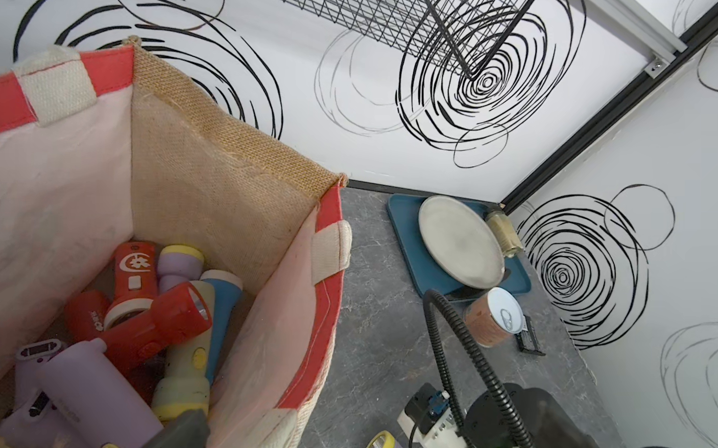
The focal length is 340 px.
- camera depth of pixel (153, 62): 255 mm
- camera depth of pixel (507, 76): 586 mm
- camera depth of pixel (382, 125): 613 mm
